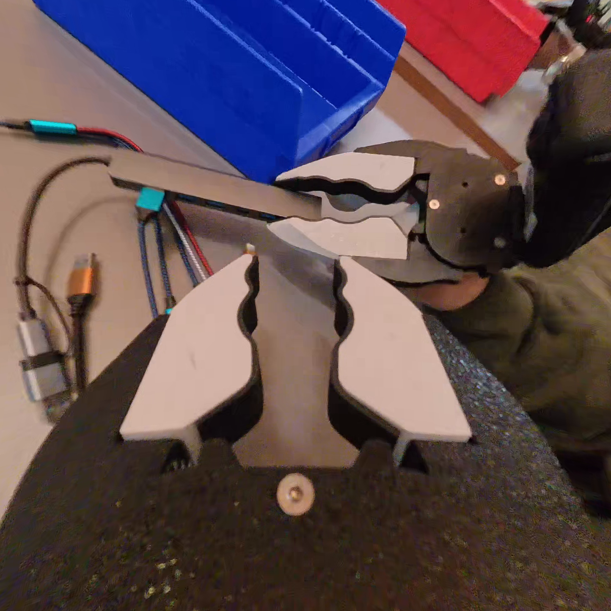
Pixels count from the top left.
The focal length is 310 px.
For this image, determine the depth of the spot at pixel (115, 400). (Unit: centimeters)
about 6.8 cm
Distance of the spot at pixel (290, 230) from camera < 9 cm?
no
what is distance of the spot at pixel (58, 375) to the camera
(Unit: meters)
about 0.161 m
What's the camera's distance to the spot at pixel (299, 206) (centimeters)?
about 20.7 cm
